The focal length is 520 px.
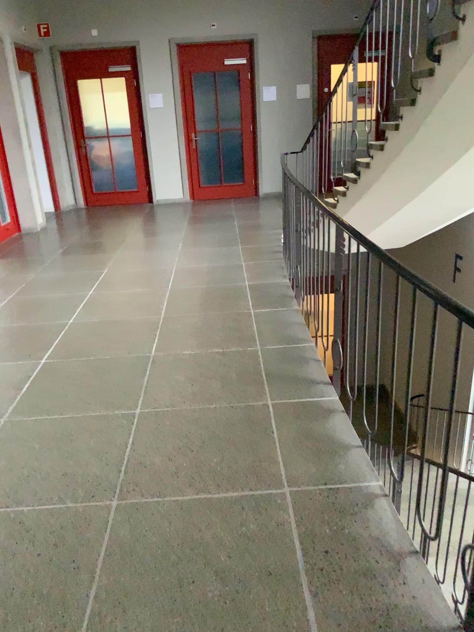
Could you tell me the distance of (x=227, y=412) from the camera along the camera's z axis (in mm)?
2680

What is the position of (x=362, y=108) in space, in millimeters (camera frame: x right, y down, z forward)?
(1031, -1627, 4238)

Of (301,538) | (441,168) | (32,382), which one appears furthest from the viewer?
(441,168)

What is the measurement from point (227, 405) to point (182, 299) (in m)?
1.72

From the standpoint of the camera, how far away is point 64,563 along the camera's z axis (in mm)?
1808

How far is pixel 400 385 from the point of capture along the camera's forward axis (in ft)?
6.30

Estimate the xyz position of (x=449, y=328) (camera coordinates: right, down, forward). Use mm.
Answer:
(619, 56, 1515)

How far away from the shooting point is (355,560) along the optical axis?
69.2 inches

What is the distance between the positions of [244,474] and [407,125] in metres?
2.61

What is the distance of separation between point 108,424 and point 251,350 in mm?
1093

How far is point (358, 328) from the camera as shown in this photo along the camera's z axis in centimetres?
237

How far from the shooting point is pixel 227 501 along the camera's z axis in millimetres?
2062

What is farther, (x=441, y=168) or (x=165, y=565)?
(x=441, y=168)

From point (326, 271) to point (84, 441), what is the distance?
1.58 m

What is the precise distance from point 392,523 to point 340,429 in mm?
619

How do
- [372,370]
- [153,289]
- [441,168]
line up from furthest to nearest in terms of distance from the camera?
[153,289]
[441,168]
[372,370]

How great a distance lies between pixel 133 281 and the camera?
4793mm

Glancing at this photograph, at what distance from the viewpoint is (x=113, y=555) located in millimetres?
1829

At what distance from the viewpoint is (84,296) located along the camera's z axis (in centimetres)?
447

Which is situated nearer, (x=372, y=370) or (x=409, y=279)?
(x=409, y=279)

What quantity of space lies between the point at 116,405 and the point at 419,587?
1.71 m

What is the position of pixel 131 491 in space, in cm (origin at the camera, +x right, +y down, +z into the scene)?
(-43, 75, 214)

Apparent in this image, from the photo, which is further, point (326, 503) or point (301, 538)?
point (326, 503)
